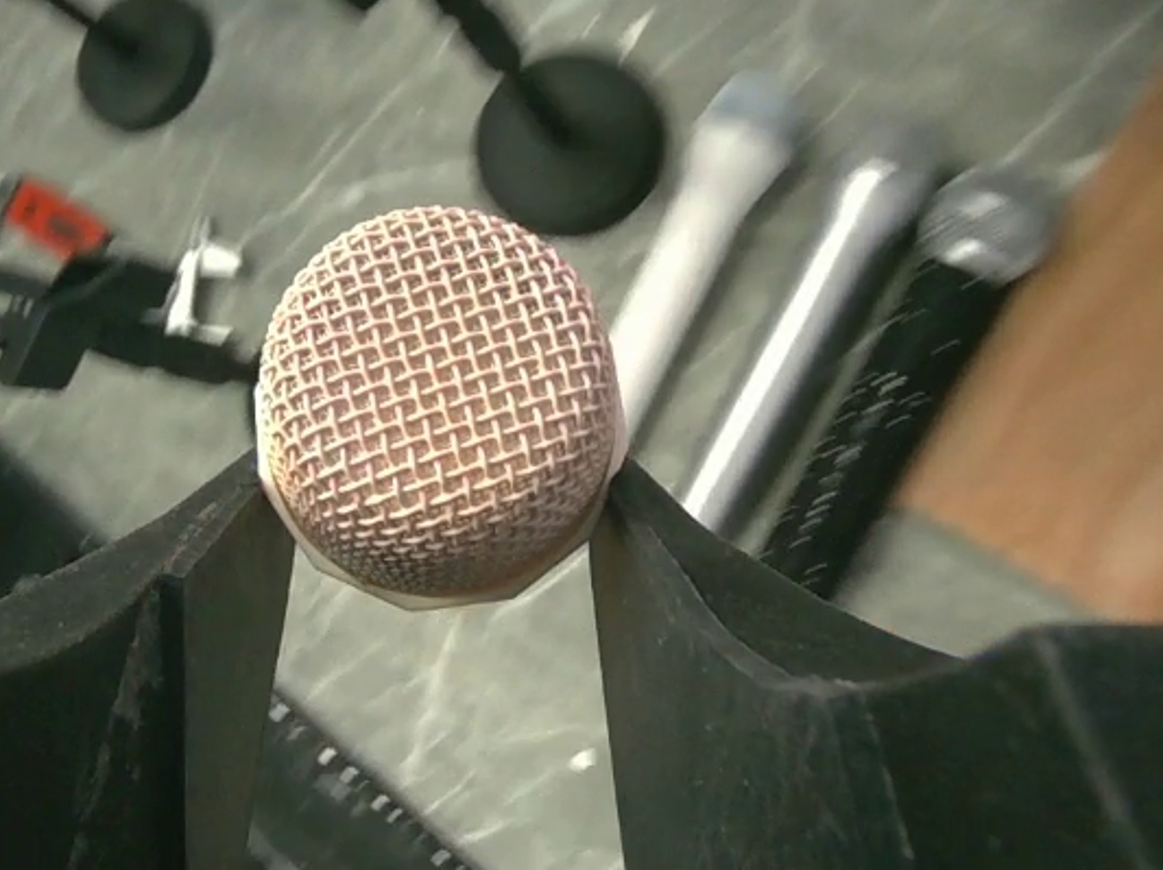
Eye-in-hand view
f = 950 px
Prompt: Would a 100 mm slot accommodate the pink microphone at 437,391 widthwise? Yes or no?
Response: yes

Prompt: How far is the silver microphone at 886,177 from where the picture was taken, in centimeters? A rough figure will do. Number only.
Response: 42

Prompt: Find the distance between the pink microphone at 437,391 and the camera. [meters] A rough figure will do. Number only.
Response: 0.11

